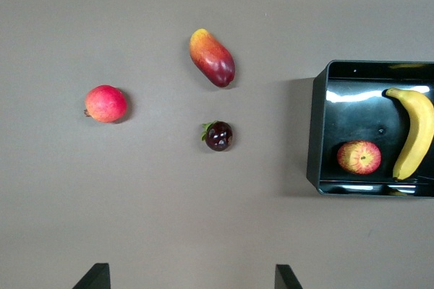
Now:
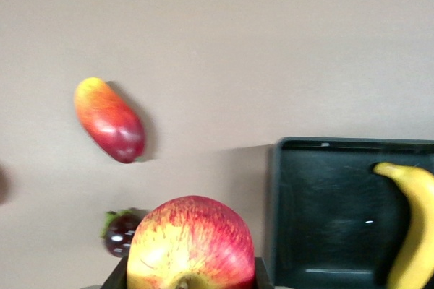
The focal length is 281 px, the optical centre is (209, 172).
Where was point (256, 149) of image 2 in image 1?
[305, 80]
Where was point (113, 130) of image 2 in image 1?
[216, 62]
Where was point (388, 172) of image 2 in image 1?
[395, 93]
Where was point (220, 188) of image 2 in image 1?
[280, 107]
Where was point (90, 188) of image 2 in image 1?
[191, 108]
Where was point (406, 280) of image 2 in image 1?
[405, 165]
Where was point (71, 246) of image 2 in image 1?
[175, 149]
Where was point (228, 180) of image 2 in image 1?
[286, 102]
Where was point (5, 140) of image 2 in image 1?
[134, 75]
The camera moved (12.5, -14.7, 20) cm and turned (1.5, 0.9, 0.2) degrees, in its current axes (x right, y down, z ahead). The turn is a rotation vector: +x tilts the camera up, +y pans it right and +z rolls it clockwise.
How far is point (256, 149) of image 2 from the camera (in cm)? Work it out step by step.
Same point in image 1: (305, 80)
Lens distortion: small
Corrected for the turn = (305, 80) rotated by (-1.5, -0.9, -0.2) degrees = (299, 88)
Parallax in y = 88 - 149 = -61 px
Pixels from centre = 88 - 172 = -84 px
Depth = (focal length * move down - pixels from centre * move ahead) / parallax = (281 * (-14.7) - (-84) * 20) / (-61) = (-4130.7 - (-1680)) / (-61) = -2450.7 / (-61) = 40.2 cm
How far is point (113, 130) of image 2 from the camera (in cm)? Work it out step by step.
Same point in image 1: (216, 62)
Lens distortion: small
Corrected for the turn = (216, 62) rotated by (-1.5, -0.9, -0.2) degrees = (211, 70)
Parallax in x = 211 - 113 = 98 px
Pixels from centre = 211 - 209 = 2 px
Depth = (focal length * move right - pixels from centre * move ahead) / parallax = (281 * 12.5 - 2 * 20) / 98 = (3512.5 - 40) / 98 = 3472.5 / 98 = 35.4 cm
